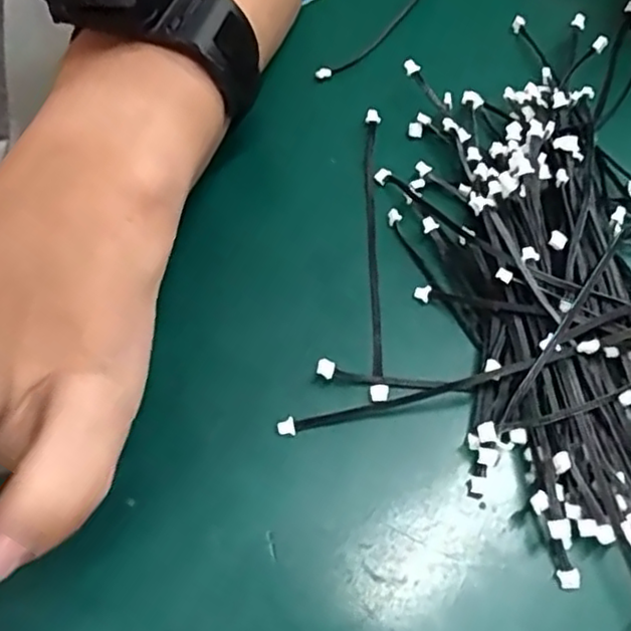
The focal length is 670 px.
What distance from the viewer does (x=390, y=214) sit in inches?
10.45

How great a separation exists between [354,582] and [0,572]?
0.116 m

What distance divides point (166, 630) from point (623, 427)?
0.520 feet

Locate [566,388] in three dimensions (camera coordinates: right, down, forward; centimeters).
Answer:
(8.3, 2.4, 21.7)

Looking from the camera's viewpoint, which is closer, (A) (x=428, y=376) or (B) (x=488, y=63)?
(A) (x=428, y=376)

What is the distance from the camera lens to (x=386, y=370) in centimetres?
23.9

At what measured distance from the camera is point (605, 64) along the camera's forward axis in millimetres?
294

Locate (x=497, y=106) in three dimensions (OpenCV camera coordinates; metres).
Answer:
(0.079, -0.090, 0.283)

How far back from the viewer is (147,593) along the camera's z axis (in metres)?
0.218

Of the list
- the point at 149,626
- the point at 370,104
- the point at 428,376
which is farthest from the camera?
the point at 370,104

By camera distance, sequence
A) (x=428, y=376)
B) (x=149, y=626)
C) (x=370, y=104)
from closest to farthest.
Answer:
(x=149, y=626)
(x=428, y=376)
(x=370, y=104)

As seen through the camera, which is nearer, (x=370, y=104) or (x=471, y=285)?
(x=471, y=285)

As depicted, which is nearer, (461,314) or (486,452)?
(486,452)

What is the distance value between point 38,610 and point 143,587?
32 millimetres

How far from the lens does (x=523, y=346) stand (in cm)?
23.1

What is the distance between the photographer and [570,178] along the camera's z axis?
9.67 inches

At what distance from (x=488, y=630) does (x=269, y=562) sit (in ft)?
0.233

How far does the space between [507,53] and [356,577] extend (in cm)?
23.8

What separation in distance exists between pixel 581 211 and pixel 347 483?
0.131 metres

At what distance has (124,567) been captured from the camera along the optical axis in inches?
8.68

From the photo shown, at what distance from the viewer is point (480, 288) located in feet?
0.803

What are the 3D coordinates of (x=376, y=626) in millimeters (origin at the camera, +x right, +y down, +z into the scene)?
(19, 95, 207)

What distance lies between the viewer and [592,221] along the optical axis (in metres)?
0.242
